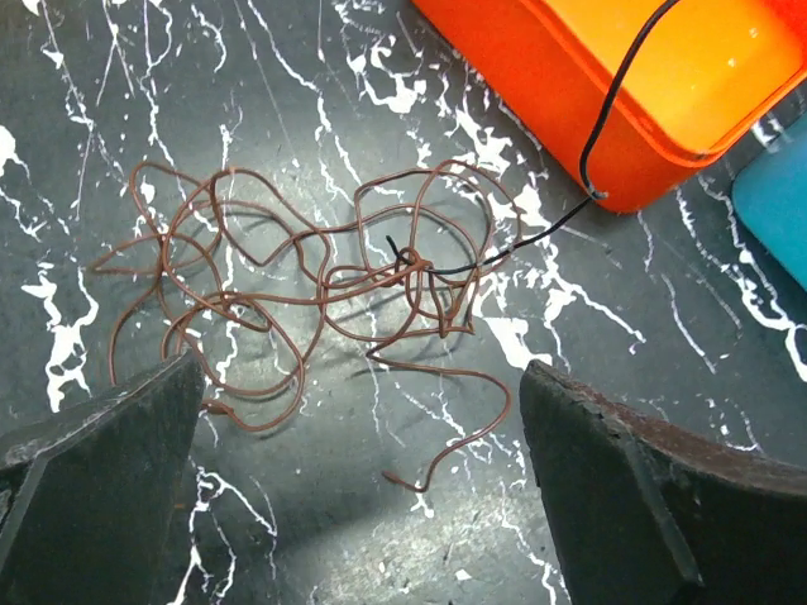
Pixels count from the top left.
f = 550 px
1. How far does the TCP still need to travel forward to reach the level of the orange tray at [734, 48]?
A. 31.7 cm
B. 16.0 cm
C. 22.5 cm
C.
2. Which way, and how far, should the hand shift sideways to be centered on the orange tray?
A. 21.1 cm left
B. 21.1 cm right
B.
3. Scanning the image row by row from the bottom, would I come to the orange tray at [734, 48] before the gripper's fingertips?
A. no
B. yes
A.
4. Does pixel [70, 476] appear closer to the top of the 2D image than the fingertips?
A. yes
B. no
B.
